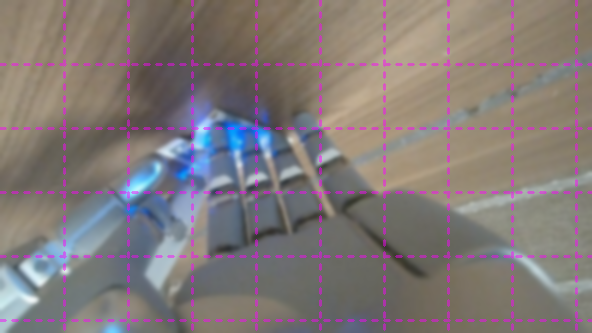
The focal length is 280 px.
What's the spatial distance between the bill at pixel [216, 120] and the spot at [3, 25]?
8.4 centimeters
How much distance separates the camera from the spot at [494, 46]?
13.8 centimeters
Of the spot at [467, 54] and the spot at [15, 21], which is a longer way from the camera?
the spot at [467, 54]
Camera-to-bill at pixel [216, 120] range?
13.5 centimeters
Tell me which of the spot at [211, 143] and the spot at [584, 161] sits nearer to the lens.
the spot at [211, 143]
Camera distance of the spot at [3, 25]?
7.9 centimeters
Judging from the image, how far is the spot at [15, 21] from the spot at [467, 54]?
17.8 centimeters
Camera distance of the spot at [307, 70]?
12.5 centimeters
